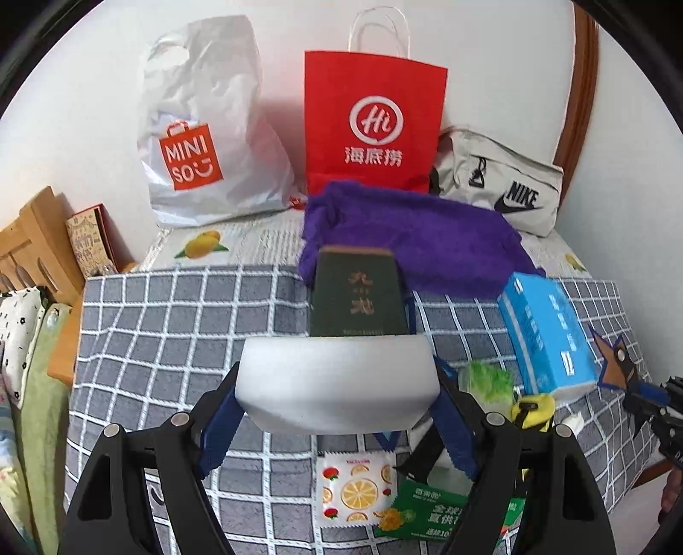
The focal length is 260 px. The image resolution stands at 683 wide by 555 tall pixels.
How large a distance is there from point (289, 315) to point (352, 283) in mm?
82

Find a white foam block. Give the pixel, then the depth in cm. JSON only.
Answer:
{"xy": [337, 382], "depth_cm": 9.2}

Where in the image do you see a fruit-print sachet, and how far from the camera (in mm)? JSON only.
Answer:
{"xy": [354, 491], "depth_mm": 157}

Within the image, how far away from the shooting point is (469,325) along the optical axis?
280 mm

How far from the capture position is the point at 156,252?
0.343 m

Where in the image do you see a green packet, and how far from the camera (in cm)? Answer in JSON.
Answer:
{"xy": [420, 514], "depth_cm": 13.9}

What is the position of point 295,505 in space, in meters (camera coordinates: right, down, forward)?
(-0.031, 0.158, 0.151)

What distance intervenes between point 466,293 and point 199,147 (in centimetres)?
39.5

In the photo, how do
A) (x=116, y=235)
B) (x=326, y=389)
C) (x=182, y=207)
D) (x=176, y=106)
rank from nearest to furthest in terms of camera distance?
(x=326, y=389) < (x=176, y=106) < (x=182, y=207) < (x=116, y=235)

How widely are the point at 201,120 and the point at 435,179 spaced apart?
428mm

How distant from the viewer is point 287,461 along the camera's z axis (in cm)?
17.6

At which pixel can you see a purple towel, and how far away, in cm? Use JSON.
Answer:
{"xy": [410, 239], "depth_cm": 37.8}

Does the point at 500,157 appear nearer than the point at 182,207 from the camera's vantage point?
No

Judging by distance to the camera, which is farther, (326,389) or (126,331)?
(126,331)

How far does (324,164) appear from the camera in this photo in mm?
405

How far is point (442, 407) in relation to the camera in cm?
9.0

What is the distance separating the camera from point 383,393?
0.294 ft

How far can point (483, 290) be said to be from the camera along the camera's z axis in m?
0.297

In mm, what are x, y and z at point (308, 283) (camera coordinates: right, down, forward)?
(-30, -15, 281)

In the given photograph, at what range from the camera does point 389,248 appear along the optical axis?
1.167ft

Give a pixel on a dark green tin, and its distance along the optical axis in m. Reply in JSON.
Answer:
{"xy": [358, 299], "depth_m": 0.217}

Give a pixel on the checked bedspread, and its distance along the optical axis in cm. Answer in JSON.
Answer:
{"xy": [170, 324], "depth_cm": 25.3}

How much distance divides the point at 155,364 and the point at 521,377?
0.402m
